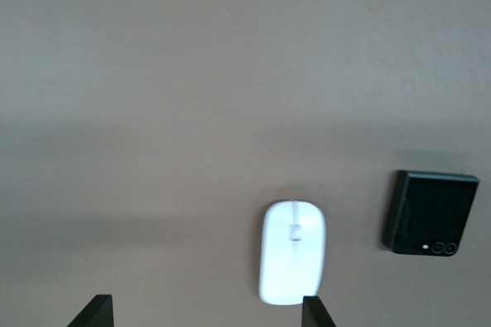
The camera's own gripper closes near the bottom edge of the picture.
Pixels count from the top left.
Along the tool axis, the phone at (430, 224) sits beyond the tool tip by 0.146 m.
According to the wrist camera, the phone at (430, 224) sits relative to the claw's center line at 0.018 m up.
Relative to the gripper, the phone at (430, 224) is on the right.
